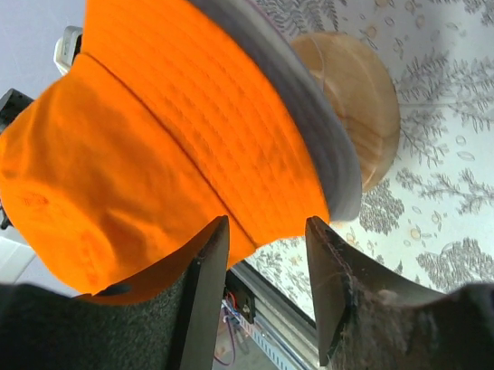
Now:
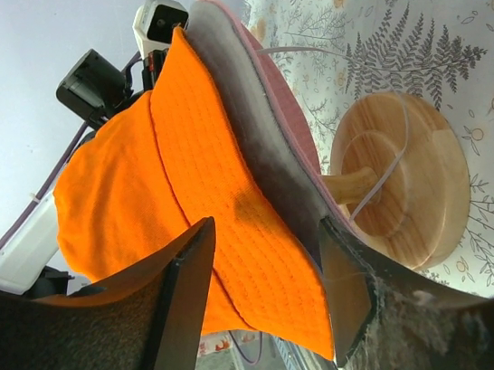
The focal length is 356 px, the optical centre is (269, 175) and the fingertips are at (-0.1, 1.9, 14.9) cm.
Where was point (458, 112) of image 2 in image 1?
[352, 21]
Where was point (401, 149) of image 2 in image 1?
[321, 70]
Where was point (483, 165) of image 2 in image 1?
[382, 55]
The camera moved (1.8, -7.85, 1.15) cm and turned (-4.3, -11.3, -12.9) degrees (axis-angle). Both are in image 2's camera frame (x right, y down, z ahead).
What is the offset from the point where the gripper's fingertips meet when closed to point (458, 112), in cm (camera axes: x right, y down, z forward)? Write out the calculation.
Match in image 1: (352, 21)
Lens distortion: small
With the camera's turn undone = (352, 21) rotated by (4.3, 11.3, 12.9) degrees = (475, 8)
Disparity in y = 8 − 112 = -104 px
Pixels from centre = 8 − 175 = -167 px
Depth = (focal length × move down − pixels from centre × move ahead) ÷ disparity = (356 × (-7.85) − (-167) × 1.15) ÷ (-104) = (-2794.6 − (-192.05)) ÷ (-104) = -2602.55 ÷ (-104) = 25.0 cm
Right of the camera = (x − centre x) × depth ÷ focal length = (458 − 269) × 25.0 ÷ 356 = 13.3 cm
Down from the camera = (y − centre y) × depth ÷ focal length = (112 − 175) × 25.0 ÷ 356 = -4.4 cm
Offset = (right, down, depth) − fingertips = (13.3, -4.4, 25.0) − (-0.1, 1.9, 14.9) = (13.4, -6.3, 10.1) cm
Is that point where the fingertips would close? no
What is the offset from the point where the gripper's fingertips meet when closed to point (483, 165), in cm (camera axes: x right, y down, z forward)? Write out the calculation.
Match in image 1: (382, 55)
Lens distortion: small
With the camera's turn undone = (382, 55) rotated by (4.3, 11.3, 12.9) degrees = (501, 52)
Disparity in y = 52 − 165 = -113 px
Pixels from centre = 52 − 175 = -123 px
Depth = (focal length × move down − pixels from centre × move ahead) ÷ disparity = (356 × (-7.85) − (-123) × 1.15) ÷ (-113) = (-2794.6 − (-141.45)) ÷ (-113) = -2653.15 ÷ (-113) = 23.5 cm
Right of the camera ≈ 14.4 cm
Down from the camera ≈ -0.7 cm
Offset = (right, down, depth) − fingertips = (14.4, -0.7, 23.5) − (-0.1, 1.9, 14.9) = (14.5, -2.6, 8.6) cm
Is that point where the fingertips would close? no
